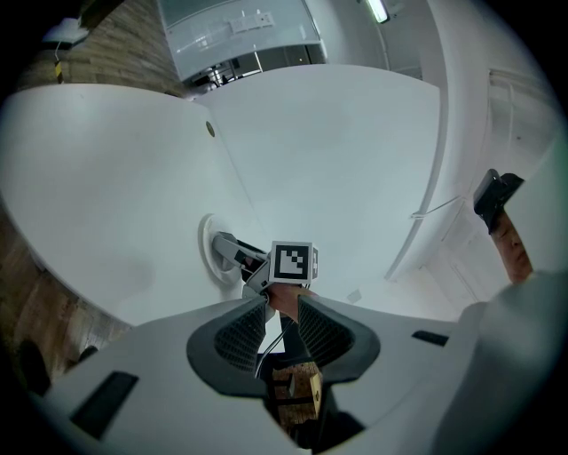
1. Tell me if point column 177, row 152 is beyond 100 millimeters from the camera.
yes
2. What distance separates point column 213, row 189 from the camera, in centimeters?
roughly 30.9 centimeters
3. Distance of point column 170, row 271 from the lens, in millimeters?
roughly 132 millimeters
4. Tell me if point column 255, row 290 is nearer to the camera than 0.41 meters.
yes
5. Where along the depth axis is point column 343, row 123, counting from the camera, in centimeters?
roughly 48.6 centimeters
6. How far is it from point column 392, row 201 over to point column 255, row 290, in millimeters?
roughly 1067 millimeters
